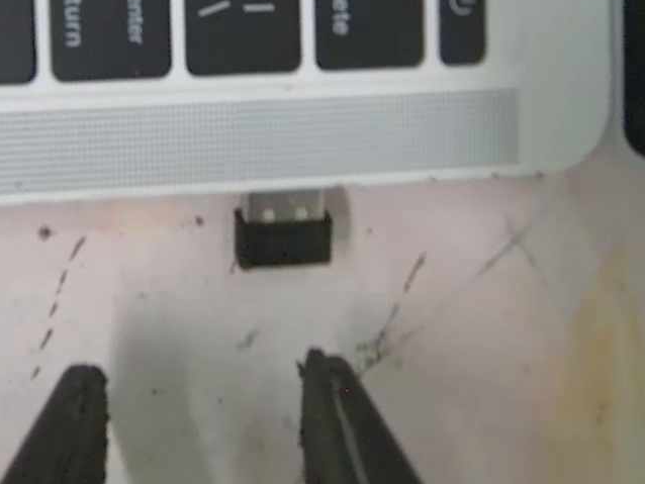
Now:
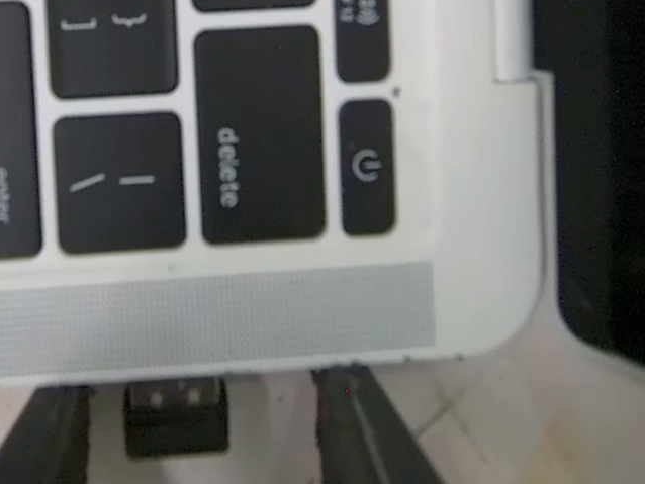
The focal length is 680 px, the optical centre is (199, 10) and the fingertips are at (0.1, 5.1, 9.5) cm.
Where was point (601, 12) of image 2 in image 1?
out of view
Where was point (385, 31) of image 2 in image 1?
out of view
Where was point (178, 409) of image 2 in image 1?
[288, 223]
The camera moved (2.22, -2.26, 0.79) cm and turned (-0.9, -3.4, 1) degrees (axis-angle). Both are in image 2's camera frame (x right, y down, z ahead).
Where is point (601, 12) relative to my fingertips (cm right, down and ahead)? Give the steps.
Match in image 1: out of view, so can't triangulate
Depth: about 8.3 cm
Right of the camera = (x - centre x) * depth / focal length = (601 - 199) * 8.3 / 680 = 4.9 cm
Down from the camera = (y - centre y) * depth / focal length = (12 - 10) * 8.3 / 680 = 0.0 cm
From the fingertips = (right, down, depth) - fingertips = (4.9, 0.0, 8.3) - (0.1, 5.1, 9.5) = (4.8, -5.1, -1.2) cm
Is that point where the fingertips would close? no
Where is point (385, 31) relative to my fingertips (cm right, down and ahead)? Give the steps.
Match in image 1: out of view, so can't triangulate
Depth: about 8.8 cm
Right of the camera = (x - centre x) * depth / focal length = (385 - 199) * 8.8 / 680 = 2.4 cm
Down from the camera = (y - centre y) * depth / focal length = (31 - 10) * 8.8 / 680 = 0.3 cm
From the fingertips = (right, down, depth) - fingertips = (2.4, 0.3, 8.8) - (0.1, 5.1, 9.5) = (2.3, -4.8, -0.7) cm
Is that point where the fingertips would close? no
